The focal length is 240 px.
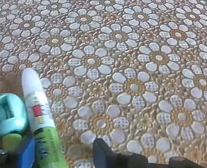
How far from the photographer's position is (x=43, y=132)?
14.4cm

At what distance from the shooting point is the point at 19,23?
0.881 feet

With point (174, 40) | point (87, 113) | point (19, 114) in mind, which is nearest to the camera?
point (19, 114)

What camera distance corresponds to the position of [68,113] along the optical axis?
194mm

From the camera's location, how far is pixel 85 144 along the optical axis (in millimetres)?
177

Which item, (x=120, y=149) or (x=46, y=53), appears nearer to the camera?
(x=120, y=149)

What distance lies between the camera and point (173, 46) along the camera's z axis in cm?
24.3

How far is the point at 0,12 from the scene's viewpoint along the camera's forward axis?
287 mm

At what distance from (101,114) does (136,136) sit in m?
0.034

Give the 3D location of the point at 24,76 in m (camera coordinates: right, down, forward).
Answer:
(-0.068, -0.007, 0.199)

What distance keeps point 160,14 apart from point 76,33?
105 mm

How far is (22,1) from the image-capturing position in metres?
0.300

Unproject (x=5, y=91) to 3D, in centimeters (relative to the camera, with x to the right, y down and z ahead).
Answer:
(-9.1, 0.7, 20.8)

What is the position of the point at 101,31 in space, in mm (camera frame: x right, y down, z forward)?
(-2, -58, 257)

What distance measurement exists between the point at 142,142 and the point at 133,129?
0.043 feet

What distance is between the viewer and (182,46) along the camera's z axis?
0.243 metres

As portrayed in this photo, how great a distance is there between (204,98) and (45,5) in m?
0.218

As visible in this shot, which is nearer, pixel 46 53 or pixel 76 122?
pixel 76 122

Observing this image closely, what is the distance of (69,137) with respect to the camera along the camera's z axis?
181 mm

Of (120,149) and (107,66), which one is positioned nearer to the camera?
(120,149)

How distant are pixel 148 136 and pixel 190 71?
0.274 feet

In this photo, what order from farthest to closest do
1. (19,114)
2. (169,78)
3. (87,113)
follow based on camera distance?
(169,78), (87,113), (19,114)

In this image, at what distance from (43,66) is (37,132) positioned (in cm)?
9.5
